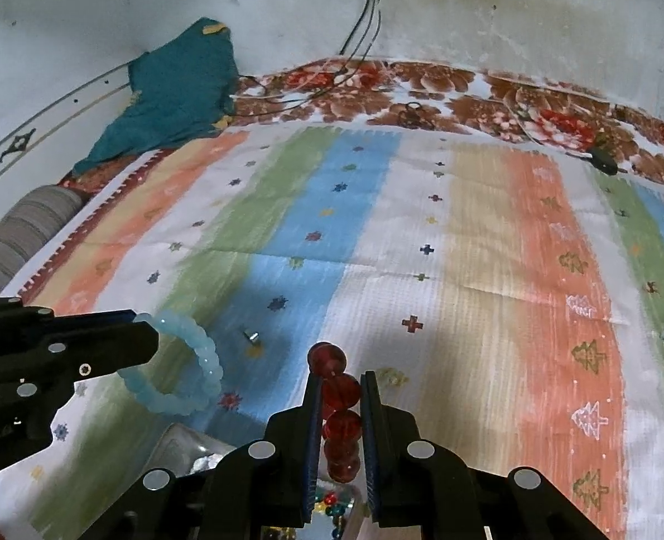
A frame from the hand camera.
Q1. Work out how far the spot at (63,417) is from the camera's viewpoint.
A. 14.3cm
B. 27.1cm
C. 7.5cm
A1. B

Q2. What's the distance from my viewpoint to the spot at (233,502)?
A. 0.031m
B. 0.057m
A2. B

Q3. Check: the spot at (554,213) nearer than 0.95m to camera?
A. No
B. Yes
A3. B

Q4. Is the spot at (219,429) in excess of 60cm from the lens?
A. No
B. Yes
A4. A

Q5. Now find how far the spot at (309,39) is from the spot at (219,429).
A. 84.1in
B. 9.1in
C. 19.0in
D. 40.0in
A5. D

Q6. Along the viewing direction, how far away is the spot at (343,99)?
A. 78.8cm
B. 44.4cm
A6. A

